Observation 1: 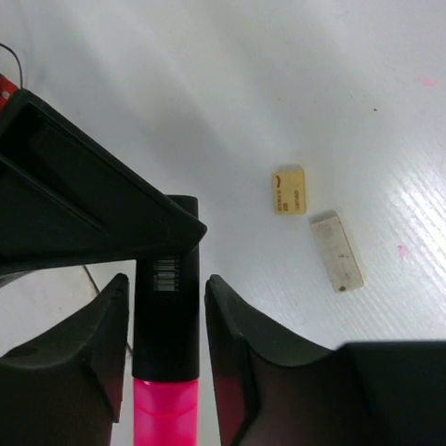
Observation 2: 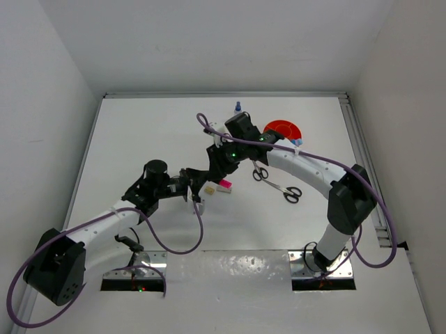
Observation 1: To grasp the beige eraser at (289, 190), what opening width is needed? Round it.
2 cm
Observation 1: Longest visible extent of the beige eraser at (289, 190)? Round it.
3 cm
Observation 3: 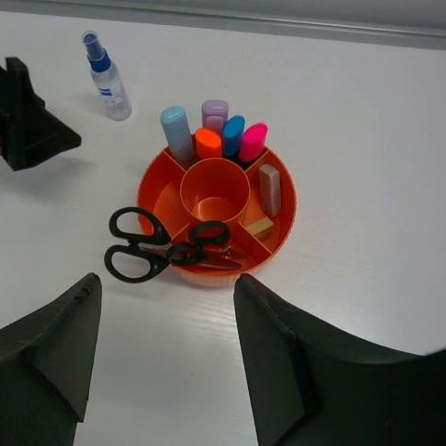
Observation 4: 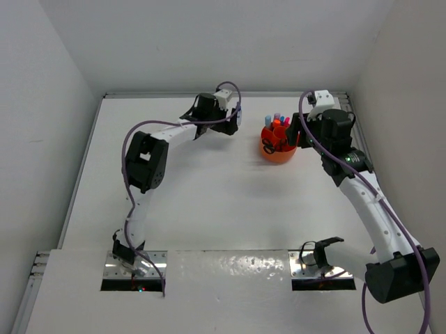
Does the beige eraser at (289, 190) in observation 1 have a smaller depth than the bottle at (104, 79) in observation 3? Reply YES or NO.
YES
